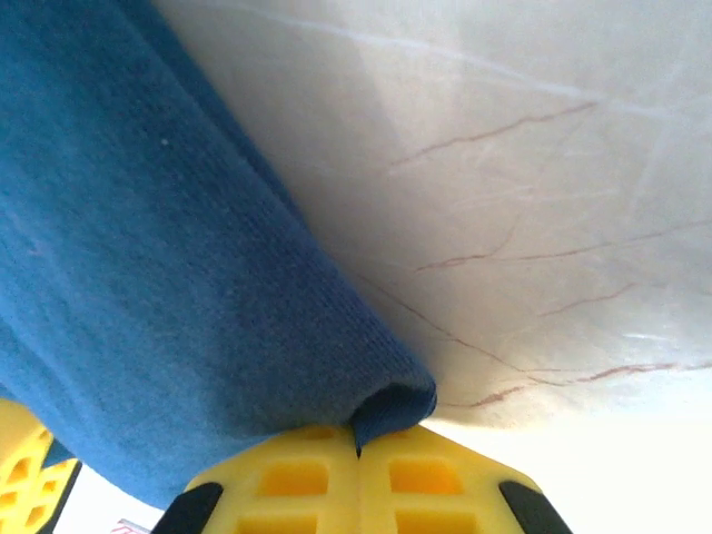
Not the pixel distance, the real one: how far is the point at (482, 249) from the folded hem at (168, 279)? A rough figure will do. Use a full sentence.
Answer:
From the point at (482, 249) to the folded hem at (168, 279) it is 55 mm.
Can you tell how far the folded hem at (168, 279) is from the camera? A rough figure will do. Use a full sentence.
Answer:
In this image, the depth of the folded hem at (168, 279) is roughly 79 mm.
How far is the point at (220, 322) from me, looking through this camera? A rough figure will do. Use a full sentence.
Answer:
The camera is separated from the point at (220, 322) by 81 mm.
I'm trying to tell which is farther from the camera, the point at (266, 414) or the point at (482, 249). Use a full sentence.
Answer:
As for the point at (266, 414) and the point at (482, 249), the farther away is the point at (266, 414).
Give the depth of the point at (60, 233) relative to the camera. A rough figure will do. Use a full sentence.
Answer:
The depth of the point at (60, 233) is 81 mm.
